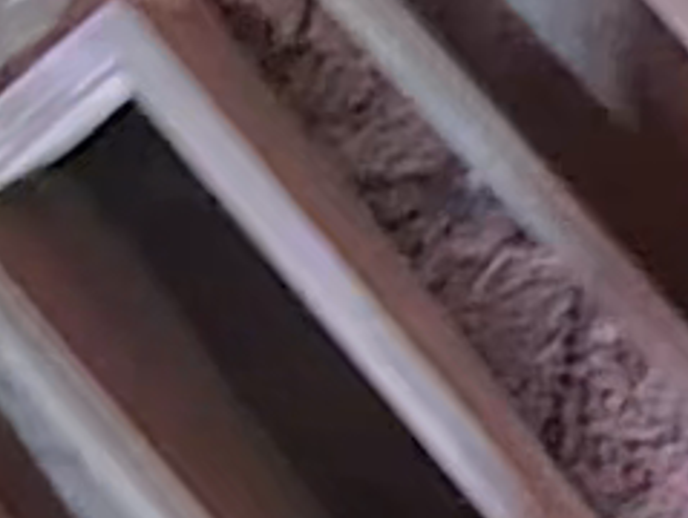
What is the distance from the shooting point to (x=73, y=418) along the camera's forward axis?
32.08 inches

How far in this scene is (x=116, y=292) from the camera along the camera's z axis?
0.86 metres

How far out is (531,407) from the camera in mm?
1029

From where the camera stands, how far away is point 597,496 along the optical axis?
1034 millimetres

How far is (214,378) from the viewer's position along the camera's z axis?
924mm

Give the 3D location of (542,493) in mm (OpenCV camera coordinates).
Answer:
(90, 106, 800)

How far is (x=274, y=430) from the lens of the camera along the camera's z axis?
96.7 centimetres

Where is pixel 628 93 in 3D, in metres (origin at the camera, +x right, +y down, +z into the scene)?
(0.158, -0.092, 0.978)

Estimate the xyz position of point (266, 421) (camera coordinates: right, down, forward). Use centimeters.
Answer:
(-4.2, 8.8, 96.2)

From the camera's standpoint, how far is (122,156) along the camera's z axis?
0.88 metres

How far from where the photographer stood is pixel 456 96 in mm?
880

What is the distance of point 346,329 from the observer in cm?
78.3
